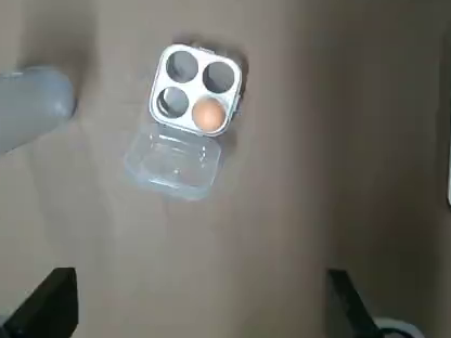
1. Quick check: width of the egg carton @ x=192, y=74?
10.9 cm or so.
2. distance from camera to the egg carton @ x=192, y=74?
About 53.5 cm.
